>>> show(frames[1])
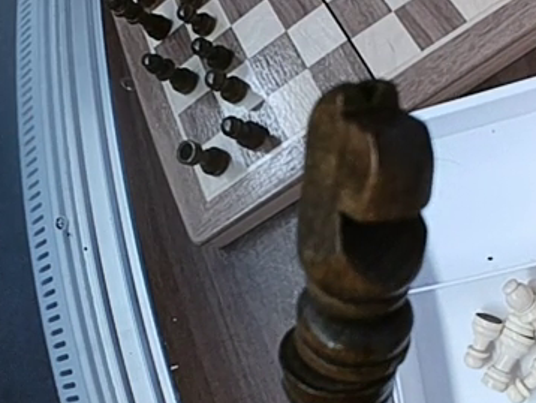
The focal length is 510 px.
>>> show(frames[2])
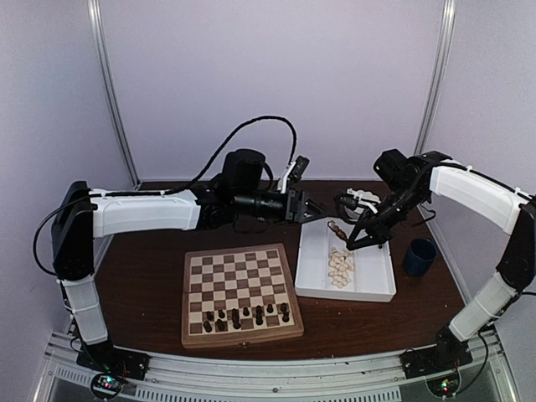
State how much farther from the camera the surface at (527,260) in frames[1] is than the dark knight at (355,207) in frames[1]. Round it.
approx. 7 inches
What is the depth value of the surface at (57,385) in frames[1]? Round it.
approx. 15 inches
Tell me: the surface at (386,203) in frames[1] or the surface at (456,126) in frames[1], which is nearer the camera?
the surface at (386,203) in frames[1]
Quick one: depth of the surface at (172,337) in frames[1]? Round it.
approx. 13 inches
